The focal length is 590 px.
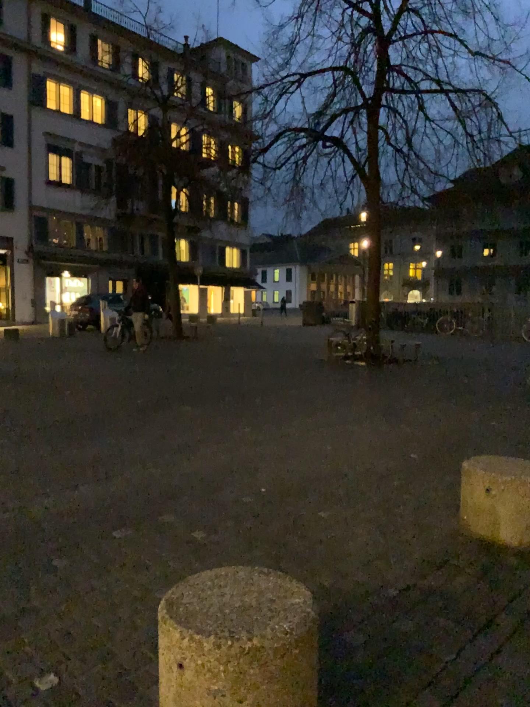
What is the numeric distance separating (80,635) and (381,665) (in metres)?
1.18

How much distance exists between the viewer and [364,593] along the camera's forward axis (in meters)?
2.76

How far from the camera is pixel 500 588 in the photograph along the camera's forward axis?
2832 millimetres

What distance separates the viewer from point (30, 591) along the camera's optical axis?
2666mm

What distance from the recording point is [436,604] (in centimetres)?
267

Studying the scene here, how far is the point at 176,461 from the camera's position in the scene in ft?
16.2

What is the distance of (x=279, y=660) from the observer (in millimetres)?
1670

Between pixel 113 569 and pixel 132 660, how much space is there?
78 centimetres

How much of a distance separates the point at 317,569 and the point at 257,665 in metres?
1.43

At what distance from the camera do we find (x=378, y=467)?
15.9 feet

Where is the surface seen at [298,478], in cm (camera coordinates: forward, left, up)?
(455, -27, -102)

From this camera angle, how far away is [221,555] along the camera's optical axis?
3109 millimetres

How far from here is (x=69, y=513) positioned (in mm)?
3623

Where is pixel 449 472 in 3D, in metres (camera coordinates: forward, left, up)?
(4.73, -1.50, -1.02)

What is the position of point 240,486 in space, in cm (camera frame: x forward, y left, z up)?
(432, 17, -103)
